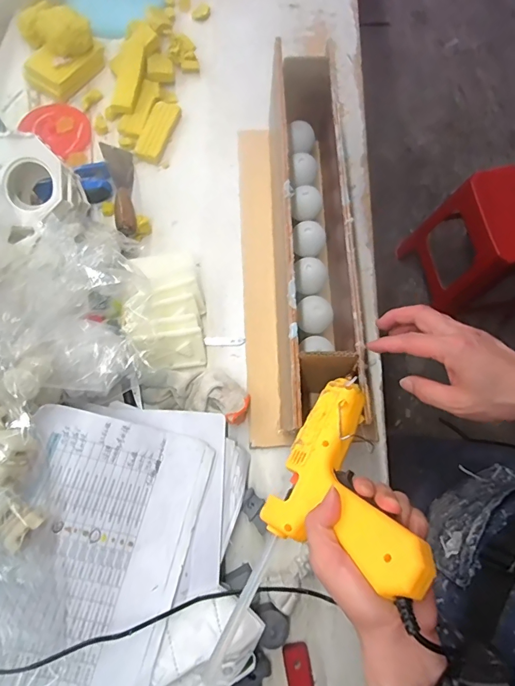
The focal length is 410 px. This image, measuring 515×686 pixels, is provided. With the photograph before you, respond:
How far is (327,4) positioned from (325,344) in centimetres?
71.4

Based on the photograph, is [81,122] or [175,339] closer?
[175,339]

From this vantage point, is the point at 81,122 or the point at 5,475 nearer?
the point at 5,475

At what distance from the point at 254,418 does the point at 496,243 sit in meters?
0.89

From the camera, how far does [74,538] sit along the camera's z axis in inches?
18.08

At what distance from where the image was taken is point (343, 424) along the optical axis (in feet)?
1.28

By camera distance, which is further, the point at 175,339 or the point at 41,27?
the point at 41,27

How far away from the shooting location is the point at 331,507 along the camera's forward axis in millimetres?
334

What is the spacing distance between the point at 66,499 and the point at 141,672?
0.627ft

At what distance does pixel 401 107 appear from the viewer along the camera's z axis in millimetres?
1734

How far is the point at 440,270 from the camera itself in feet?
5.20

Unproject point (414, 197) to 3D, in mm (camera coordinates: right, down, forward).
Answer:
(612, -570, 1613)

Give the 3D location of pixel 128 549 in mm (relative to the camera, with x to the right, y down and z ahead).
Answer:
(-148, 236, 473)

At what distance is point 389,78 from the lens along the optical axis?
1762mm

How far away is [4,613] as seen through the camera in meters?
0.41

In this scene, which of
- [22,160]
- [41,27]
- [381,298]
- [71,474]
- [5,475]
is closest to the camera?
[5,475]

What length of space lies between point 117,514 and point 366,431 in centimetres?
33.8

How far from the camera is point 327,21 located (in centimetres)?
79.9

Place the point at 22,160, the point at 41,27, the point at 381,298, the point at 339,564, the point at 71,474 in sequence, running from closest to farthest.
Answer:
the point at 339,564, the point at 71,474, the point at 22,160, the point at 41,27, the point at 381,298

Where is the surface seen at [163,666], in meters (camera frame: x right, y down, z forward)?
(-0.097, 0.333, 0.425)

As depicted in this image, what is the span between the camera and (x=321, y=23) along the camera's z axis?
2.616 ft

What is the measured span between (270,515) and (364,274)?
1.351ft

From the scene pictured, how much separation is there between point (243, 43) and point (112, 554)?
868 millimetres
